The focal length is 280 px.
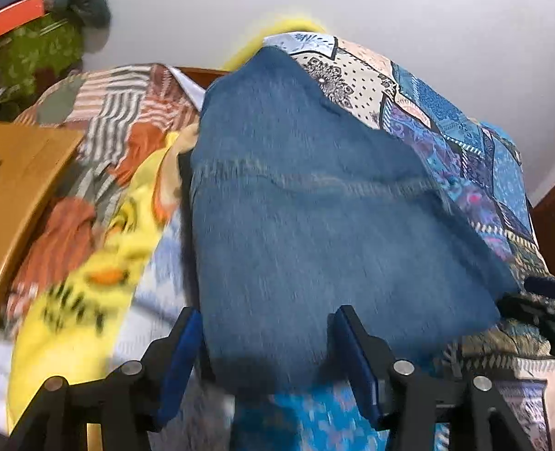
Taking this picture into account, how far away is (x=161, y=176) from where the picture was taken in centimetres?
31.5

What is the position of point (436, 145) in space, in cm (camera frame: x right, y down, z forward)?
(25.5, -13.1, 39.2)

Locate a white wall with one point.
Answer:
(428, 15)

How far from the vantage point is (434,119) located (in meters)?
0.455

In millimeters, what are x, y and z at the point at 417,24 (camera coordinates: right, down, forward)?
(615, -889, 886)

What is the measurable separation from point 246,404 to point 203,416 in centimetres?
3.8

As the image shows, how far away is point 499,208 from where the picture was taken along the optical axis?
0.301m

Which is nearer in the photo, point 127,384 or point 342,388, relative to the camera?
point 127,384

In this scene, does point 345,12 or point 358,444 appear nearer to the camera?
point 358,444

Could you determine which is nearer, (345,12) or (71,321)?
(71,321)

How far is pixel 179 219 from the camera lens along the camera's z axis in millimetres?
231

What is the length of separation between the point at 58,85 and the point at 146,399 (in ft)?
2.669

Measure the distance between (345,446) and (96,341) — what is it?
0.197m

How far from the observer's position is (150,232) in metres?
0.246

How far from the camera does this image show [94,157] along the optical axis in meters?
0.449

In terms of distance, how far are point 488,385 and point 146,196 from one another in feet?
1.129

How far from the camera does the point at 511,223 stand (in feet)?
0.940
